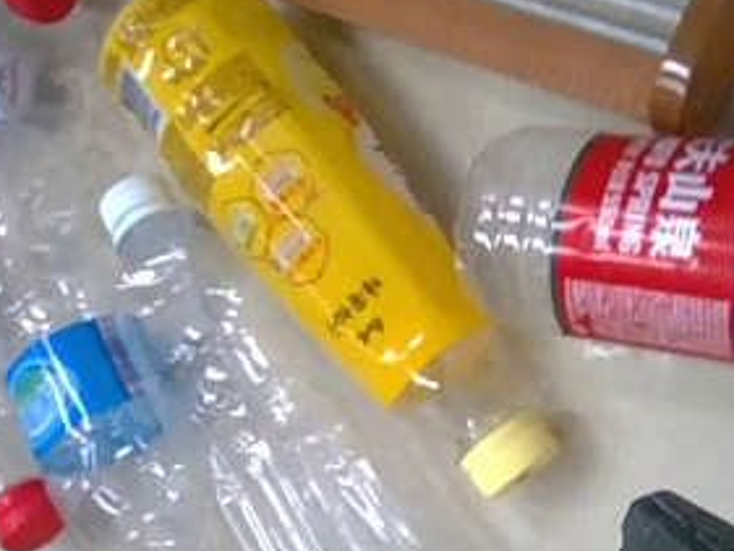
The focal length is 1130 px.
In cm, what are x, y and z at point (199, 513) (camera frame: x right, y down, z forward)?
(-6.5, 9.3, 43.1)

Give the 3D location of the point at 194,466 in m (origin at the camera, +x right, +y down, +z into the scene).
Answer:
(-0.065, 0.072, 0.417)

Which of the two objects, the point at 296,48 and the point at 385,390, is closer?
the point at 385,390

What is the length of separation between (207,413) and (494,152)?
0.438 feet

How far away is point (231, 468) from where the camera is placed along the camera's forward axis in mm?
383

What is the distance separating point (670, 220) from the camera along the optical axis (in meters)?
0.31

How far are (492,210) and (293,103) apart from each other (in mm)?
87

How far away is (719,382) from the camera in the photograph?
363 millimetres

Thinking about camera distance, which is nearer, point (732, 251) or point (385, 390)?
point (732, 251)

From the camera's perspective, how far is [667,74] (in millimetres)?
344

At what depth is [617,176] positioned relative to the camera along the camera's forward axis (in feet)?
1.07

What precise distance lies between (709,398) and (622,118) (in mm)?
97

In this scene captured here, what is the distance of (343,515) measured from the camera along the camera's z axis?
0.38m

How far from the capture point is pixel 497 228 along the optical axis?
1.122 feet

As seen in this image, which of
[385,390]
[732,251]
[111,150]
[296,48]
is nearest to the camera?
[732,251]

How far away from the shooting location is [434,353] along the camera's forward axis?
0.37 meters

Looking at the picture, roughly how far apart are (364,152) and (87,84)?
0.19 meters

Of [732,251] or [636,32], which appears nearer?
[732,251]

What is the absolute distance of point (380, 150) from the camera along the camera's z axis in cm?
39.7

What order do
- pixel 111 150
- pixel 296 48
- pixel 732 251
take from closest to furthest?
pixel 732 251 < pixel 296 48 < pixel 111 150

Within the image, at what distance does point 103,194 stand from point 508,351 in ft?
0.66

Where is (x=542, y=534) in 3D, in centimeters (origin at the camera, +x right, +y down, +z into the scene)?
(6.0, 8.9, 38.6)
